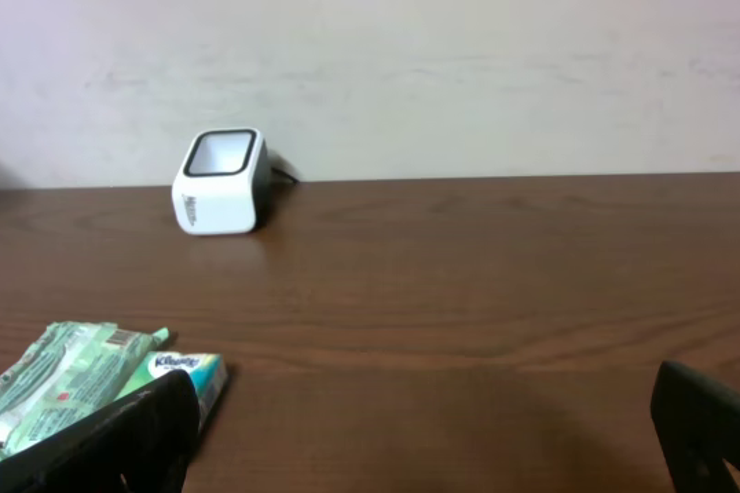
Question: Which way, and how far, should the hand shift sideways to be centered on the pale green wipes pack at (x=73, y=369)? Report lengths in centimeters.
Answer: left 22.3 centimetres

Question: please estimate depth for the pale green wipes pack at (x=73, y=369)
Report lengths in centimeters.
Answer: 28.6 centimetres

Question: How far to the side of the end effector does the packet at (x=205, y=365) lie? Report lengths in centimeters.
Answer: left 13.9 centimetres

Question: How much farther forward along the gripper's pointing direction is the packet at (x=205, y=365) than the fingertips? Report lengths in centimeters.
Answer: 15.9 centimetres

